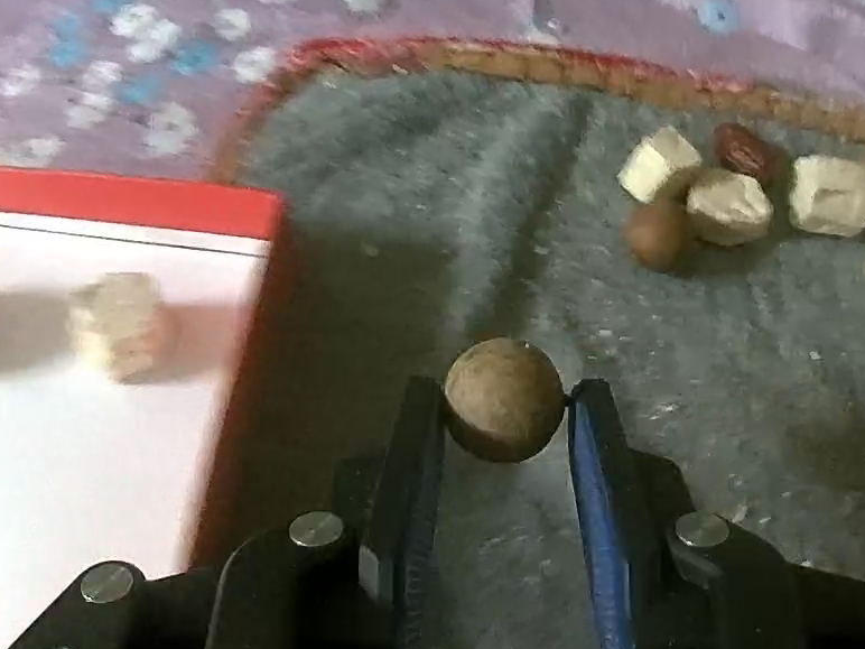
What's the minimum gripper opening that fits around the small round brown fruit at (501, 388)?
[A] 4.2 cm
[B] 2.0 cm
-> B
